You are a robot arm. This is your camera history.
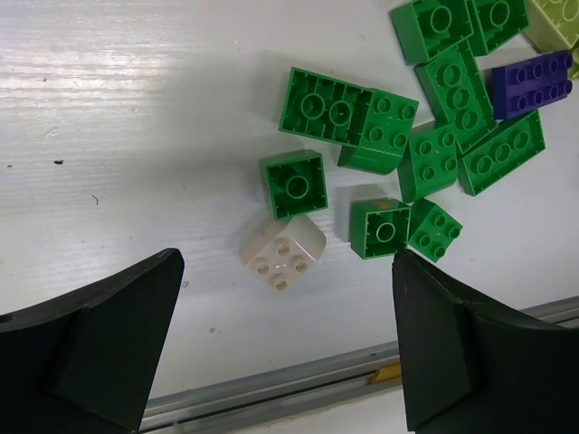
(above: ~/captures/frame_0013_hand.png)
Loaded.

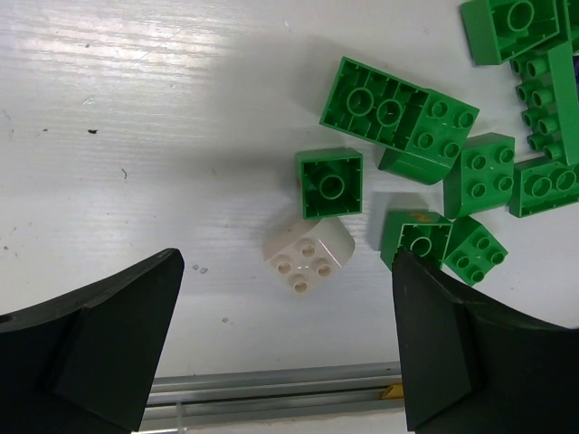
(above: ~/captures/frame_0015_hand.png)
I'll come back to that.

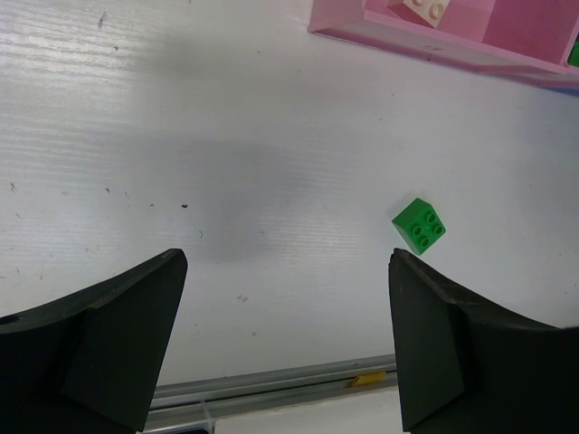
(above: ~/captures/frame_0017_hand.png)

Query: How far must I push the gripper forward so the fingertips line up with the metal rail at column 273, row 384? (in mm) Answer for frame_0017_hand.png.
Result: 13
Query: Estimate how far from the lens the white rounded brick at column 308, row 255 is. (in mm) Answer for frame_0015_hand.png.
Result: 194
